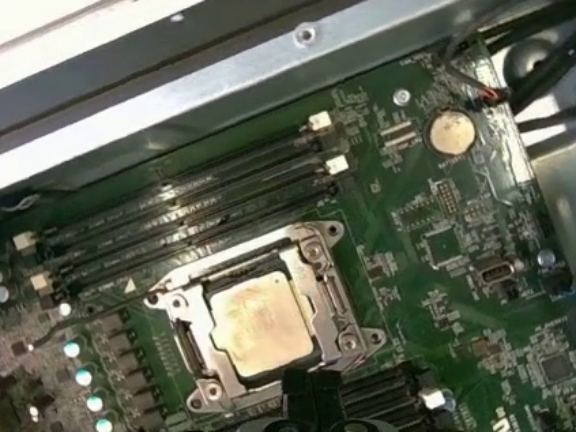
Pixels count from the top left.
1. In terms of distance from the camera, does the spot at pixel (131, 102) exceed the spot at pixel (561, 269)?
no
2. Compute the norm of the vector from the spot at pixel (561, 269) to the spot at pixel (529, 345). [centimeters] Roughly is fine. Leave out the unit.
4
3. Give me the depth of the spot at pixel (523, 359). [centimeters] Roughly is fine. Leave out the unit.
26
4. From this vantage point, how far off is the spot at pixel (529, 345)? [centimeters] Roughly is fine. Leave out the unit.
26
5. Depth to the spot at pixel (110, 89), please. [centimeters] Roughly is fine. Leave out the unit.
11
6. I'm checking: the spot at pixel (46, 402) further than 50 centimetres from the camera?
no
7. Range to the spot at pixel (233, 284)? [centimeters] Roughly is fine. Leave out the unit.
26
